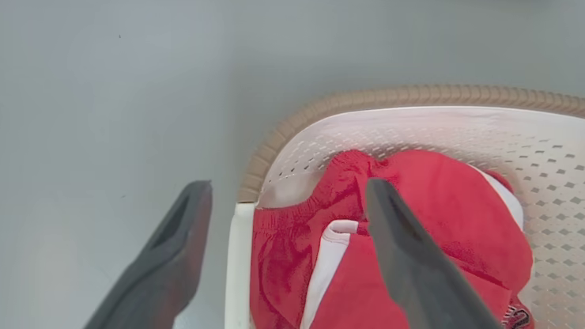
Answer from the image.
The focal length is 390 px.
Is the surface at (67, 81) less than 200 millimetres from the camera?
No

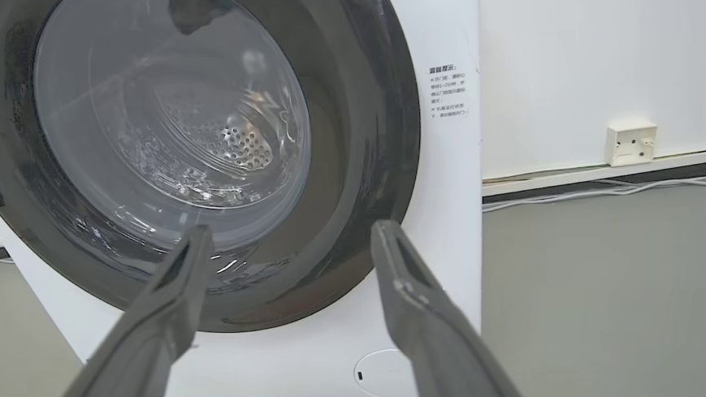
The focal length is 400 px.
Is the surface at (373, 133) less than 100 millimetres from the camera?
No

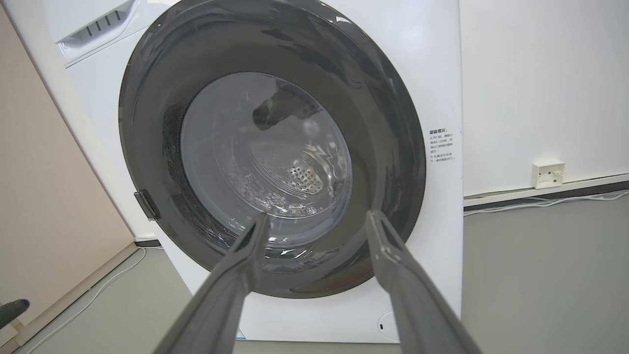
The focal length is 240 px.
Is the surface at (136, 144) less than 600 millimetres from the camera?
Yes

